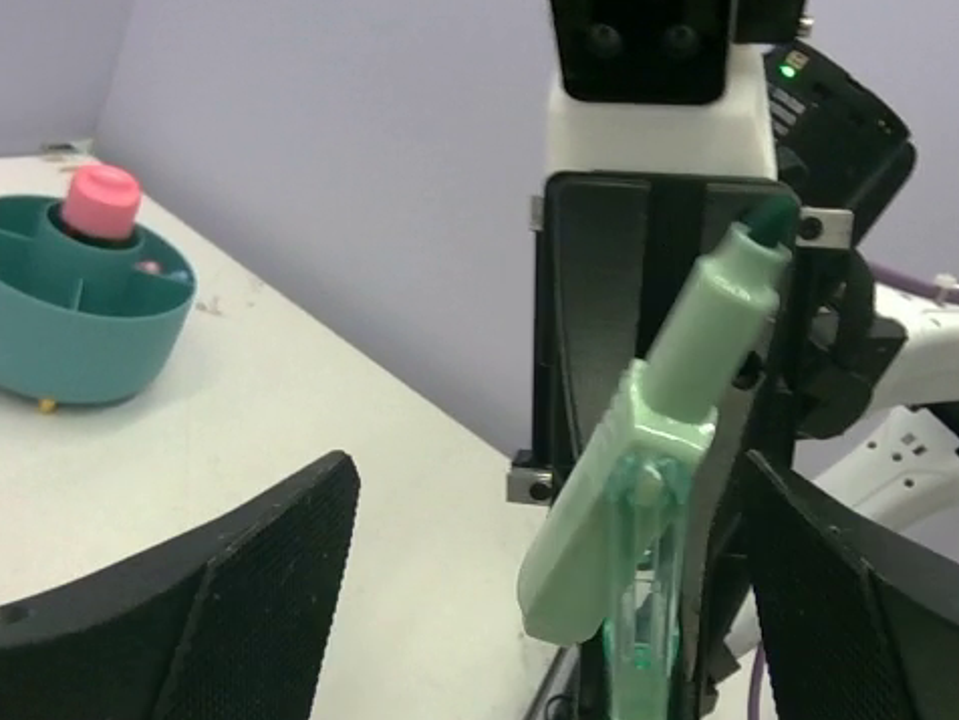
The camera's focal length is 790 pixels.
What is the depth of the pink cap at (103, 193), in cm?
53.4
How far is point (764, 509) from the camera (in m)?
0.134
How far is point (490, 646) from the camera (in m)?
0.591
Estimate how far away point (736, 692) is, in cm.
69.2
